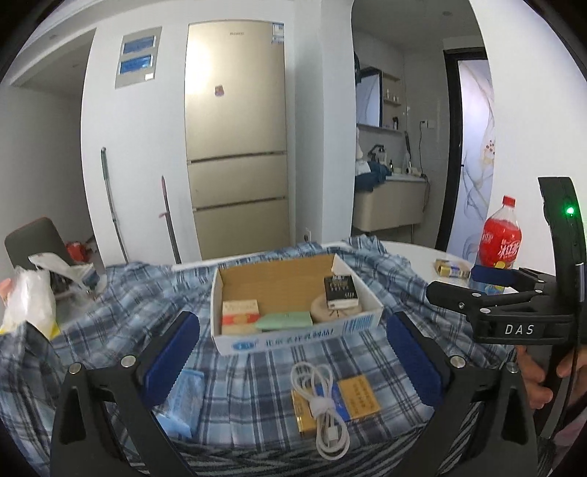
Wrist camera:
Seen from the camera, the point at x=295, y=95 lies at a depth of 1457 millimetres.
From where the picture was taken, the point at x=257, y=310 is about 328 millimetres away.
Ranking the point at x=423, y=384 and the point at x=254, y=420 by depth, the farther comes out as the point at x=254, y=420.
